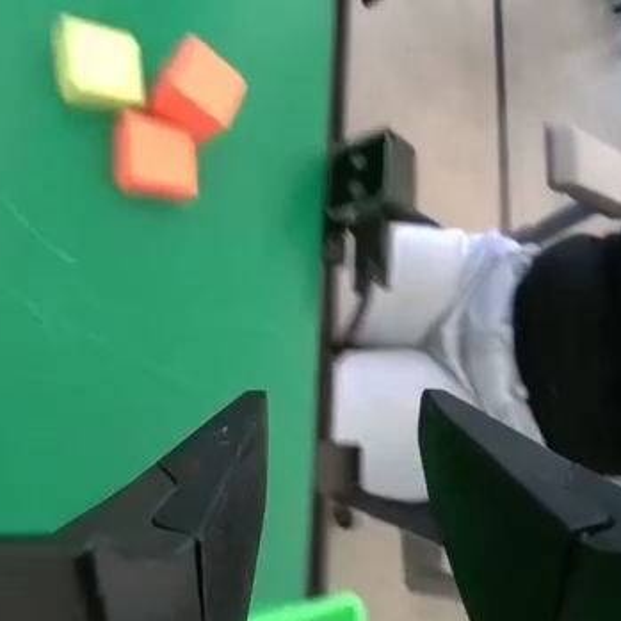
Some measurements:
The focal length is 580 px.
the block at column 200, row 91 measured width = 3.6 centimetres
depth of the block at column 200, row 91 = 24.5 centimetres
